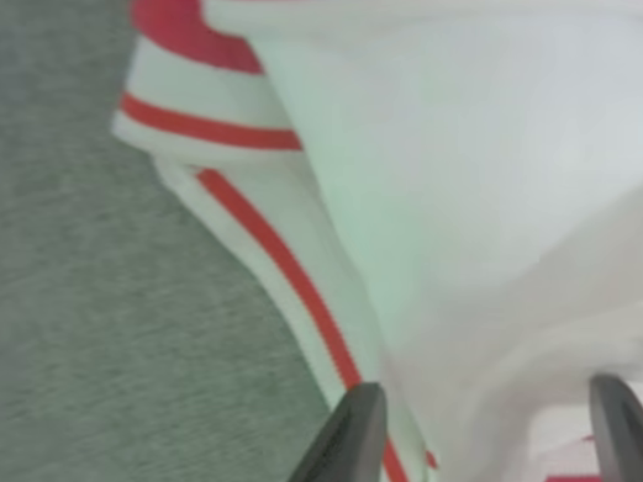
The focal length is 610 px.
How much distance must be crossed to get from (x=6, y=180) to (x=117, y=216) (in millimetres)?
18

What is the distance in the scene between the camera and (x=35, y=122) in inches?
4.65

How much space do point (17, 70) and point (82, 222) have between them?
0.085 ft

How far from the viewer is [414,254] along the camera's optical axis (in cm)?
10.3

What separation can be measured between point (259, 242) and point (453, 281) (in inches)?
1.34

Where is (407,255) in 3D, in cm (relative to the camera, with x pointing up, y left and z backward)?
(-0.3, -1.5, -10.4)

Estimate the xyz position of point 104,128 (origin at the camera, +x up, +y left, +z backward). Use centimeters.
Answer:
(1.8, 3.5, -11.6)

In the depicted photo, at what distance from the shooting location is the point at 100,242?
122mm

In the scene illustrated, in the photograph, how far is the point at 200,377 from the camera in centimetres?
13.0

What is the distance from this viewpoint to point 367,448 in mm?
86

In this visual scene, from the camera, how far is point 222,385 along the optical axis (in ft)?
0.428

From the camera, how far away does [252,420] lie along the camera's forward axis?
132 mm

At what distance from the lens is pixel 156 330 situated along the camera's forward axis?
0.127 meters

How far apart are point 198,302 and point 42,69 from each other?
0.046 meters

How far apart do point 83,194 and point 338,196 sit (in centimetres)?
4.7

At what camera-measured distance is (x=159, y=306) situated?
125 mm

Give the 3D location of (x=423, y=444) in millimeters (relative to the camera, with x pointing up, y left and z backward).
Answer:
(-41, -20, -117)
